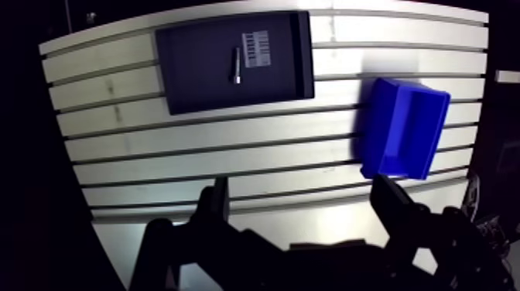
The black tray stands 3 centimeters high.
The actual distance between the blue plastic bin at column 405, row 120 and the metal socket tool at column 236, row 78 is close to 30 centimeters.
